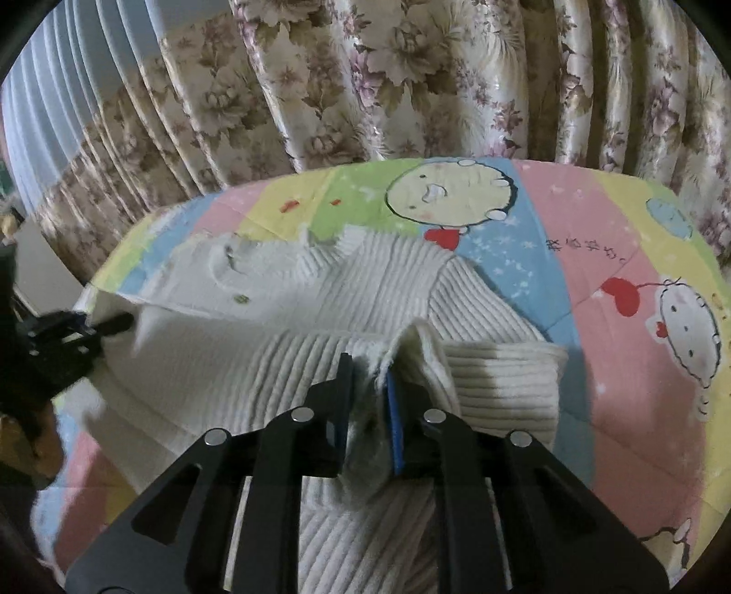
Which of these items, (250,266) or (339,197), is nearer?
(250,266)

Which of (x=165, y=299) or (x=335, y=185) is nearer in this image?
(x=165, y=299)

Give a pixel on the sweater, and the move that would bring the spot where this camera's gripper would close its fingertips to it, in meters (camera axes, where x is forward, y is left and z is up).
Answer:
[320,297], offset (0.080, 0.035, 0.033)

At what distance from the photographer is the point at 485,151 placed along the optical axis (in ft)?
1.496

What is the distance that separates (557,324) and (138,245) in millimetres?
650

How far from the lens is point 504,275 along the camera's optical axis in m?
0.193

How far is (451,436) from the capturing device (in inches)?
2.64

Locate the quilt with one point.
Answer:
(616, 274)

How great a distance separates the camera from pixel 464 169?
30.4cm

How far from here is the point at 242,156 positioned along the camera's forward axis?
1.984 ft

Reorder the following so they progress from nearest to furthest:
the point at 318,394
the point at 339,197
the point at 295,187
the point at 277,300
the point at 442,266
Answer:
the point at 318,394 → the point at 442,266 → the point at 277,300 → the point at 339,197 → the point at 295,187

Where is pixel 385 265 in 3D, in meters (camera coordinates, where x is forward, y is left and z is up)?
(0.212, -0.015, 0.020)

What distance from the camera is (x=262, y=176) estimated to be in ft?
2.201

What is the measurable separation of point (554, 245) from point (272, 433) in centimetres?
24.0

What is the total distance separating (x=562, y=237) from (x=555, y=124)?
380 mm

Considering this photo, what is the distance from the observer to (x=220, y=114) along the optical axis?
19.93 inches

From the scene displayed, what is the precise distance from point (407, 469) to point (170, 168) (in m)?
0.948

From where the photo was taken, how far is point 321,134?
1.841 ft

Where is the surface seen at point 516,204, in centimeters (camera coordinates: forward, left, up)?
(24.3, -15.0, 8.7)

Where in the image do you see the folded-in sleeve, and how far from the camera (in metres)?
(502, 379), 0.115 metres
